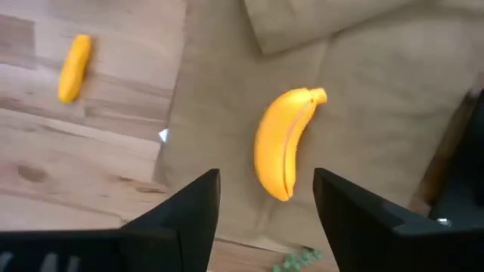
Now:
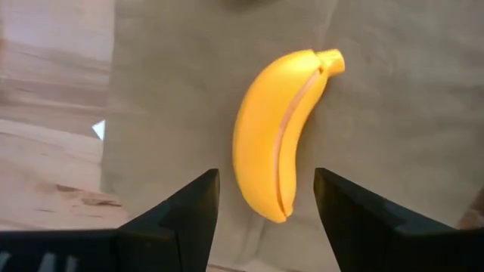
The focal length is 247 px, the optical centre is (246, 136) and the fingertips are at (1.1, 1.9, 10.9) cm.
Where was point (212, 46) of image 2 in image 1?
[243, 83]
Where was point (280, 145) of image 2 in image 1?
[285, 148]
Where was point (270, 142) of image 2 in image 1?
[279, 146]
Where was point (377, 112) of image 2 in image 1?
[349, 128]
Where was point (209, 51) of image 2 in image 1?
[241, 86]
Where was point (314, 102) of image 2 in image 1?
[308, 120]
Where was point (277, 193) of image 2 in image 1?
[283, 180]
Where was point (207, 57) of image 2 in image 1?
[239, 90]
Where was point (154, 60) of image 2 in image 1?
[205, 91]
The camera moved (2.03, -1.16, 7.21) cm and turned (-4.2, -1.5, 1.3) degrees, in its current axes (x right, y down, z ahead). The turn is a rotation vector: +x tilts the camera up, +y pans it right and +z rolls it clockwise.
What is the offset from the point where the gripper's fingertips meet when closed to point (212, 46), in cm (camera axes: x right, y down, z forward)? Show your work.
Same point in image 1: (243, 83)
Lens distortion: small
Corrected for the turn = (243, 83) rotated by (4.2, 1.5, -1.3) degrees = (248, 64)
Disparity in x = 248 - 212 = 36 px
Pixels from centre = 248 - 246 = 2 px
Depth = (focal length * move right - pixels from centre * move ahead) / disparity = (247 * 2.03 - 2 * 7.21) / 36 = (501.41 - 14.42) / 36 = 486.99 / 36 = 13.5 cm
Right of the camera = (x - centre x) * depth / focal length = (212 - 246) * 13.5 / 247 = -1.9 cm
Down from the camera = (y - centre y) * depth / focal length = (46 - 136) * 13.5 / 247 = -4.9 cm
From the fingertips = (right, down, depth) - fingertips = (-1.9, -4.9, 13.5) - (1.1, 1.9, 10.9) = (-3.0, -6.8, 2.6) cm
Would the fingertips close on that exact spot? no
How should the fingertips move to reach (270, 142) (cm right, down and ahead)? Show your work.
Same point in image 1: (279, 146)
Lens distortion: small
Corrected for the turn = (279, 146) rotated by (4.2, 1.5, -1.3) degrees = (286, 127)
Disparity in x = 286 - 270 = 16 px
Pixels from centre = 286 - 246 = 40 px
Depth = (focal length * move right - pixels from centre * move ahead) / disparity = (247 * 2.03 - 40 * 7.21) / 16 = (501.41 - 288.4) / 16 = 213.01 / 16 = 13.3 cm
Right of the camera = (x - centre x) * depth / focal length = (270 - 246) * 13.3 / 247 = 1.3 cm
Down from the camera = (y - centre y) * depth / focal length = (142 - 136) * 13.3 / 247 = 0.3 cm
From the fingertips = (right, down, depth) - fingertips = (1.3, 0.3, 13.3) - (1.1, 1.9, 10.9) = (0.2, -1.6, 2.4) cm
Would the fingertips close on that exact spot? no
